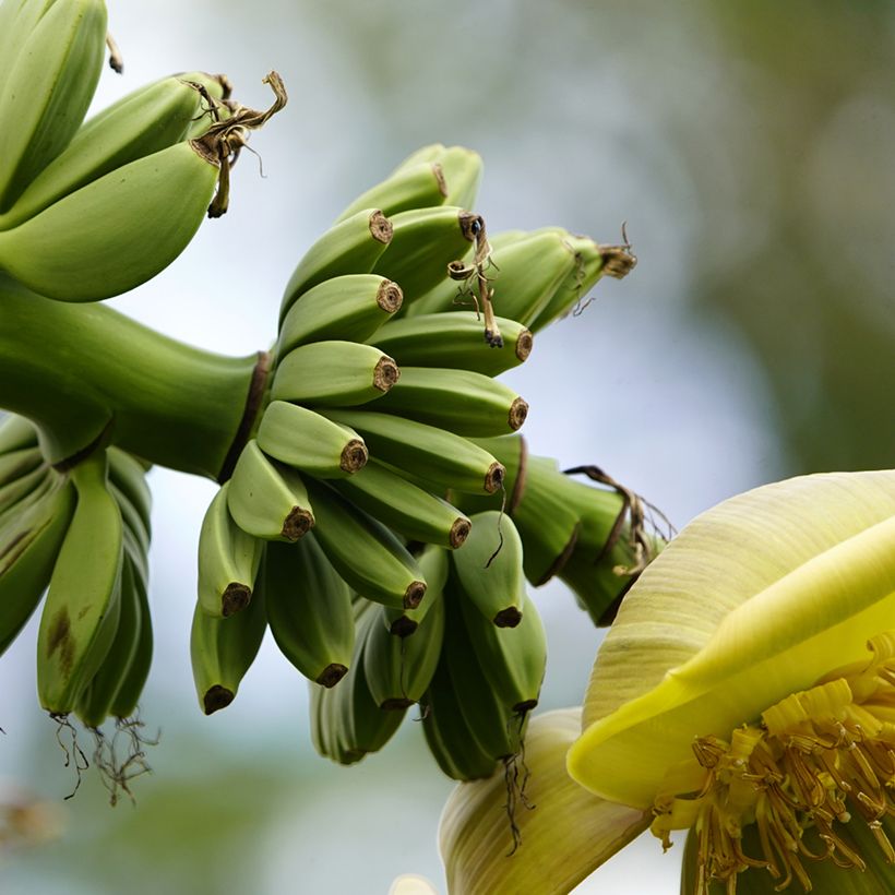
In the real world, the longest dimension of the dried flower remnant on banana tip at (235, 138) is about 50 mm.
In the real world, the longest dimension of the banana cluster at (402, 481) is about 197 mm.
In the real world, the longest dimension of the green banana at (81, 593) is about 82 mm.
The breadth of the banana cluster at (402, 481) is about 125 mm.
